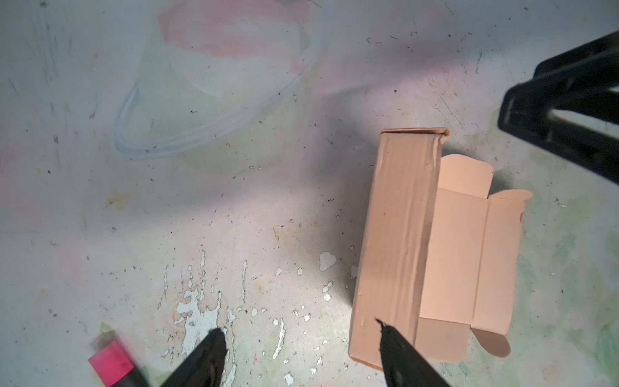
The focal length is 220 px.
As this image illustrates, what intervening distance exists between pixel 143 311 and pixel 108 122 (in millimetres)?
189

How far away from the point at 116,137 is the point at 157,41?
0.346ft

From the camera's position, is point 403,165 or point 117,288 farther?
point 117,288

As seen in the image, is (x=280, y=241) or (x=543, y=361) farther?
(x=543, y=361)

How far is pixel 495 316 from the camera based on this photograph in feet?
0.839

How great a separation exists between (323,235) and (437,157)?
133 mm

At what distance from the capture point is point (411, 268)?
14.5cm

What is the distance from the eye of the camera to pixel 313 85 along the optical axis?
246mm

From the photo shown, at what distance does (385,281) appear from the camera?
150 mm

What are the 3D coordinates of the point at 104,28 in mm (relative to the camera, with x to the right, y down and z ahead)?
(-208, -177, 230)

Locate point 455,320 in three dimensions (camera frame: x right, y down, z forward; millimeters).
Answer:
(177, 123, 252)

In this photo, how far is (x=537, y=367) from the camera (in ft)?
0.850

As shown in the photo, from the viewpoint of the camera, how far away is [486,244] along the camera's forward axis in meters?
0.257

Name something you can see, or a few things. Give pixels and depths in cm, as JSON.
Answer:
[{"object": "paper box", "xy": [395, 234], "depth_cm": 15.0}]

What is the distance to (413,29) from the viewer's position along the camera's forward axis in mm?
259

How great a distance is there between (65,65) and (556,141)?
0.395 metres

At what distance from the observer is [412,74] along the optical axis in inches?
10.13

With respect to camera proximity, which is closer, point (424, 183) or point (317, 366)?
point (424, 183)
